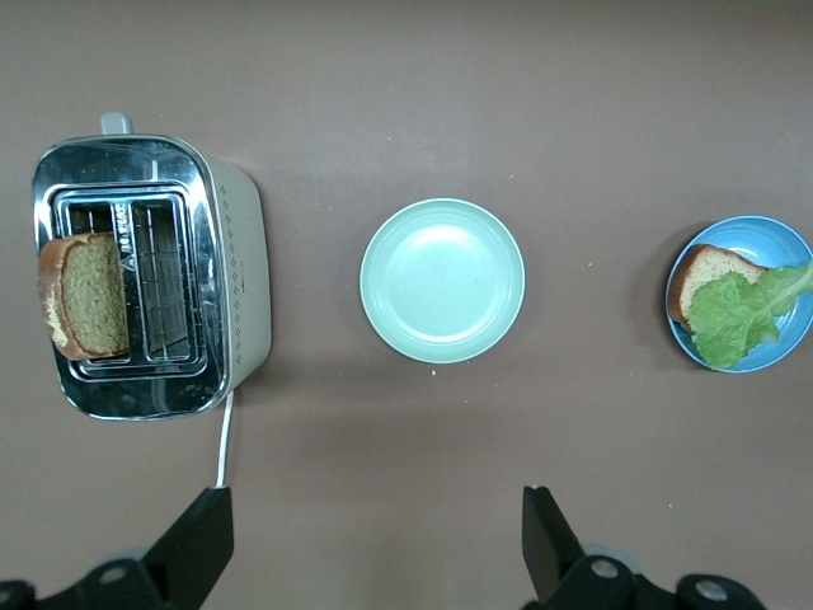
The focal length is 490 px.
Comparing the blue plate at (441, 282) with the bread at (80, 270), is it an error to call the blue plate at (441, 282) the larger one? No
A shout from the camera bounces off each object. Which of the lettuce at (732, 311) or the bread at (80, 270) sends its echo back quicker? The bread
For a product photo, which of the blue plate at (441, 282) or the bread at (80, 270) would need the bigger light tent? The blue plate
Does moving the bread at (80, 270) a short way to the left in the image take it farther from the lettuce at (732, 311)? Yes
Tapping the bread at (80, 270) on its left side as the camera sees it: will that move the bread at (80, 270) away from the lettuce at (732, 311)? No
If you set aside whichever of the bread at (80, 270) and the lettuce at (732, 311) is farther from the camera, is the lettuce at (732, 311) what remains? No
